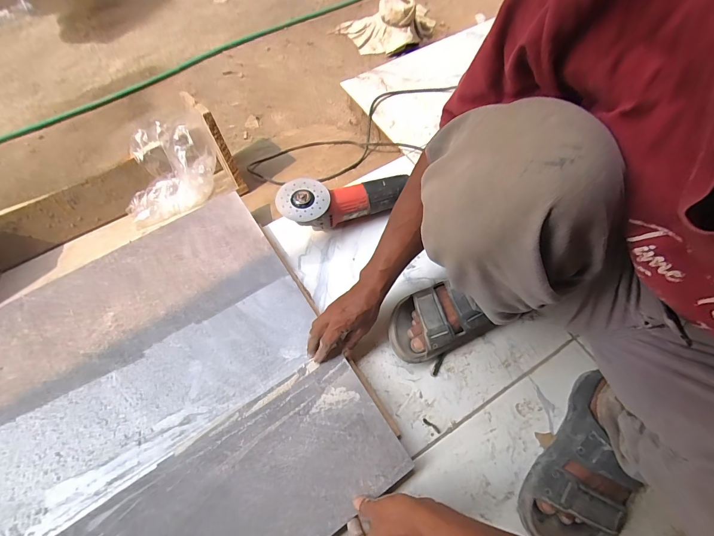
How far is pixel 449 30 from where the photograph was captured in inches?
58.74

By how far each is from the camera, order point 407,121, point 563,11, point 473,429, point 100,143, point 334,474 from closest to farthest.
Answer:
point 563,11
point 334,474
point 473,429
point 407,121
point 100,143

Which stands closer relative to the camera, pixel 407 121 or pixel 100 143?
pixel 407 121

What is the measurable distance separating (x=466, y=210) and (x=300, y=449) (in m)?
0.422

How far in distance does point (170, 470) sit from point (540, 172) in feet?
1.873

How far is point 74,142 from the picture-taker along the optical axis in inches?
44.18

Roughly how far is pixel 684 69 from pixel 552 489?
18.88 inches

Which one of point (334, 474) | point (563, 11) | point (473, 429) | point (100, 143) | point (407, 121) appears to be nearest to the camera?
point (563, 11)

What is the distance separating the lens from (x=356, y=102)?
0.871 meters

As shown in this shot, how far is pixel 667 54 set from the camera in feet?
0.620

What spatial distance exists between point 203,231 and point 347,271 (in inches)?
11.56

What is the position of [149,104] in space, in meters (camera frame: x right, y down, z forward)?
(-0.767, -0.603, 1.232)

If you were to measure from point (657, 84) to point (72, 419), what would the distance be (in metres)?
0.766

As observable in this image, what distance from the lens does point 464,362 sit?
56.2 cm

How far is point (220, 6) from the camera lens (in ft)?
5.115

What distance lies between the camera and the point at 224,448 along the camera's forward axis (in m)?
0.479

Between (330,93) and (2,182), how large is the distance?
1.110 metres

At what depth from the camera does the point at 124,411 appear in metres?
0.512

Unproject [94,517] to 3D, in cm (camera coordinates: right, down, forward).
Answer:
(-35.2, 33.4, 44.8)

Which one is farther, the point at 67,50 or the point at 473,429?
the point at 67,50

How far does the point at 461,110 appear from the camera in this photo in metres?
0.296

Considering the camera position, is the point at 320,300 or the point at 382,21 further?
the point at 382,21

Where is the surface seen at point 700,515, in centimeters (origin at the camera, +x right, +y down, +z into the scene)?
(27.5, 19.8, 26.7)
